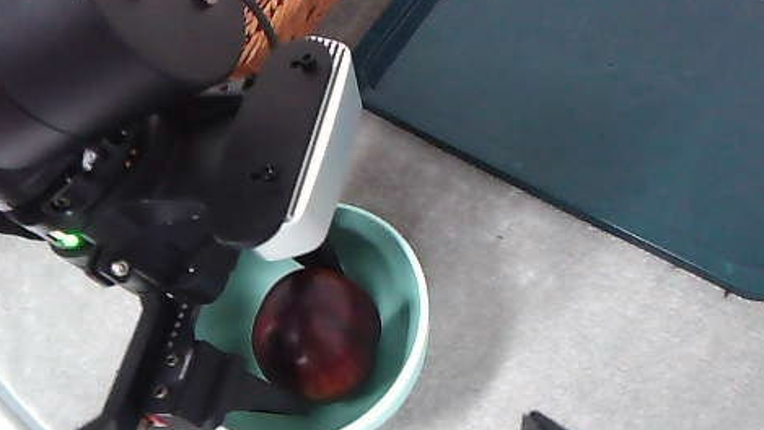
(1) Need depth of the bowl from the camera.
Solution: 32.8 cm
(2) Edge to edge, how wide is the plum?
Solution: 5.7 cm
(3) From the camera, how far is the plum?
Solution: 31.2 cm
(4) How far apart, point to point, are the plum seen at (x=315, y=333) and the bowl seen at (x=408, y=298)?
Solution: 4.6 cm
